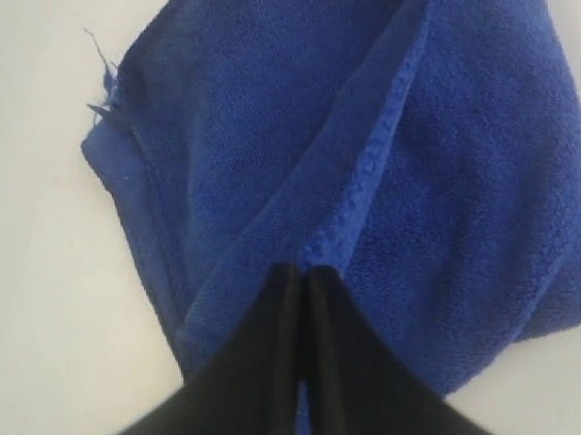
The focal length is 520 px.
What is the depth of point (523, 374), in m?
0.18
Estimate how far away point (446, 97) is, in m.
0.17
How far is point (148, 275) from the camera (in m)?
0.21
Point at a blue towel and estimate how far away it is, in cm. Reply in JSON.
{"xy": [351, 102], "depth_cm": 17.5}
